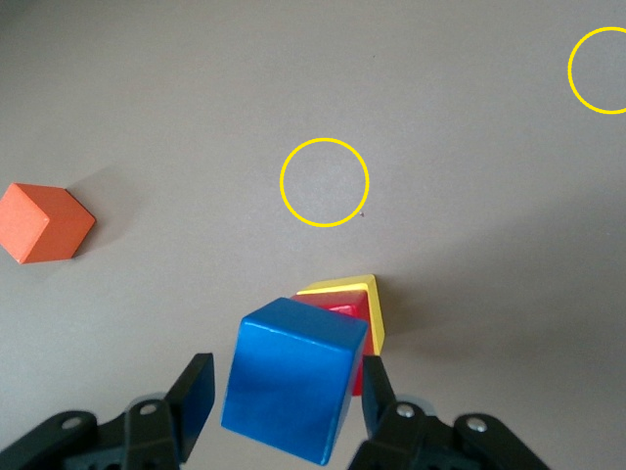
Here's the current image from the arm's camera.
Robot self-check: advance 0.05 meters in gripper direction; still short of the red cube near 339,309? No
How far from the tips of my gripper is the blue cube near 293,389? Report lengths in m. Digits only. 0.015
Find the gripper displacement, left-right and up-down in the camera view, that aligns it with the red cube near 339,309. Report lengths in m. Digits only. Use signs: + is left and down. (-0.024, -0.018)
